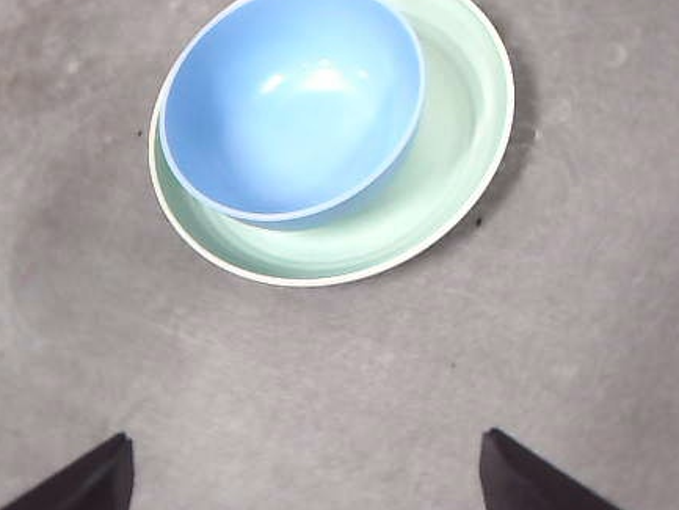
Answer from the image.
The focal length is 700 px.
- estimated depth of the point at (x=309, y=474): 0.334 metres.
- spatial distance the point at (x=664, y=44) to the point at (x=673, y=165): 0.072 metres.
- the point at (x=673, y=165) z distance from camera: 0.360 metres.
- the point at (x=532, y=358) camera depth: 0.336 metres.
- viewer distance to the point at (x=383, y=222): 0.377 metres.
